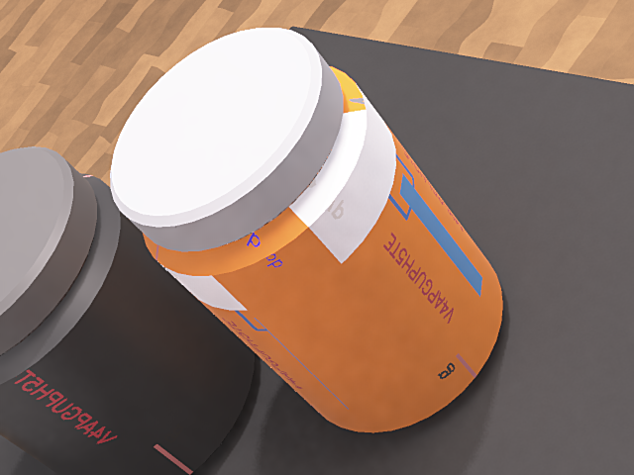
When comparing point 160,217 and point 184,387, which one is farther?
point 184,387

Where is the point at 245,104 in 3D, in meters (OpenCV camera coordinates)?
(-0.018, -0.034, 0.310)

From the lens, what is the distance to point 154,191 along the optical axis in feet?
1.01

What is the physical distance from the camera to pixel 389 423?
0.36m

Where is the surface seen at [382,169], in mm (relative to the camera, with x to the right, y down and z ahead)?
(17, -18, 316)

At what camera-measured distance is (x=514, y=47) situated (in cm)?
187.9

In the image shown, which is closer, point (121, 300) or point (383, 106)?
point (121, 300)

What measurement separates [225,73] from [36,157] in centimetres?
8.1

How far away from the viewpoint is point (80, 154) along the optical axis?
92.56 inches

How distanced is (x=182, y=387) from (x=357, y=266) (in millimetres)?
92

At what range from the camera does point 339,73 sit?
329 millimetres

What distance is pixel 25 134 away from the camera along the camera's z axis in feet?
8.23

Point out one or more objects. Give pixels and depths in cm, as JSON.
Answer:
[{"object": "jar", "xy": [308, 230], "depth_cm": 30.2}]

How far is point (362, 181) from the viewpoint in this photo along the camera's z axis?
0.31 metres

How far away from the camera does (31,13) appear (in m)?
2.82

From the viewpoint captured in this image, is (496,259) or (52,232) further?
(496,259)

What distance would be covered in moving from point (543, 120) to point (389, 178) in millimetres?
115

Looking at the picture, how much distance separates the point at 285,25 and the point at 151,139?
6.415 ft
